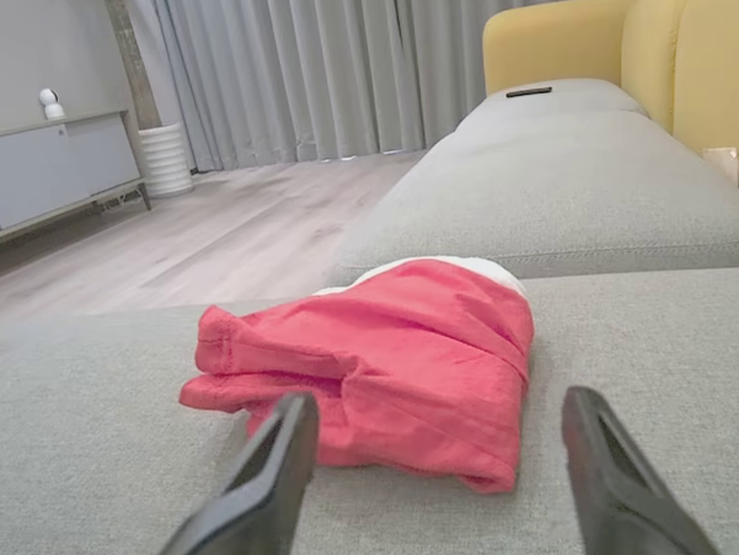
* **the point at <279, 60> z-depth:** 13.5 feet.
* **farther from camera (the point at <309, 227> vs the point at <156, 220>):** The point at <156, 220>.
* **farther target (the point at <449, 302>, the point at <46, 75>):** The point at <46, 75>.
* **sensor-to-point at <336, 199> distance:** 9.6 feet.
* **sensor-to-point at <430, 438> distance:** 0.8 feet.
